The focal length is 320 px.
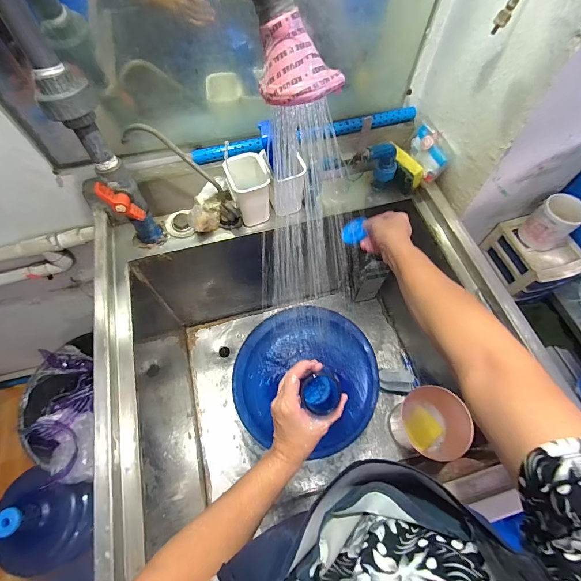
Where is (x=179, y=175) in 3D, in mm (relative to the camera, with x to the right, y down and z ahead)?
(-232, -240, 677)

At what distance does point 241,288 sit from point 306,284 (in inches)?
8.23

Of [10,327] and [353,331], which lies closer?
[353,331]

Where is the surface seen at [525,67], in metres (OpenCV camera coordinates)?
(0.343, -0.325, 0.473)

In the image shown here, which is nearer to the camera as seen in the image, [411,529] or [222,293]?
[411,529]

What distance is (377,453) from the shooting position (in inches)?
33.43

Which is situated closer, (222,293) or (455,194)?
(455,194)

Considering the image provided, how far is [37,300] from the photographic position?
1036 mm

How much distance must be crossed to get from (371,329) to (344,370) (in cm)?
52.7

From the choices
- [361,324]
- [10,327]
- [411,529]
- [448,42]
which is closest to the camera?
[411,529]

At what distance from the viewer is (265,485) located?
40.4cm

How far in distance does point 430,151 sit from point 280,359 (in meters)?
0.530

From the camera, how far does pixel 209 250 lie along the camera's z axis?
98.1cm

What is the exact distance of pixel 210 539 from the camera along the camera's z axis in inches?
13.58

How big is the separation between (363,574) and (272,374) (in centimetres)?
30.5

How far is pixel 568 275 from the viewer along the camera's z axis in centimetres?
72.0

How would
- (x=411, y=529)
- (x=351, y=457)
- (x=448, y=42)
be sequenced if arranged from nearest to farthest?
1. (x=411, y=529)
2. (x=448, y=42)
3. (x=351, y=457)

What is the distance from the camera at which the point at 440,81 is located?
25.36 inches

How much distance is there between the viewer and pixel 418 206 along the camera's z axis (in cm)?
71.6

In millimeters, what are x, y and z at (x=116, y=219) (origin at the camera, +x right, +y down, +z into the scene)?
(-376, -153, 698)

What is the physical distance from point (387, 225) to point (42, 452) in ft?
3.264

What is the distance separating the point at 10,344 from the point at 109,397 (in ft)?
4.210

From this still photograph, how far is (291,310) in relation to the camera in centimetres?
54.3
